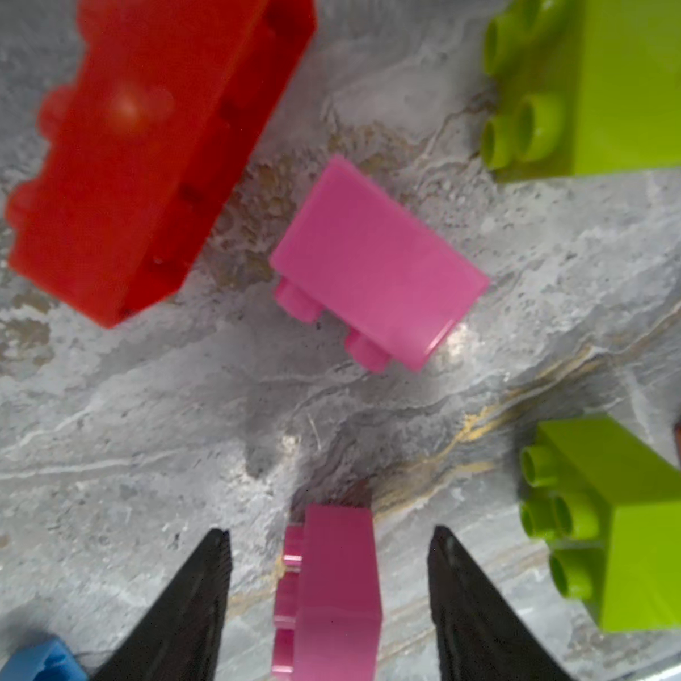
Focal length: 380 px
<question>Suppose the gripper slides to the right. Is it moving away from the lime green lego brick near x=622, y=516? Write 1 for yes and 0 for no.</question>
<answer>0</answer>
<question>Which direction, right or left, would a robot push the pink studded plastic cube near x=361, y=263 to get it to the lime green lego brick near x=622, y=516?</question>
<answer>Right.</answer>
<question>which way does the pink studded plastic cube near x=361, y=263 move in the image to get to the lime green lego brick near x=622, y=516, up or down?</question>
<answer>Down.</answer>
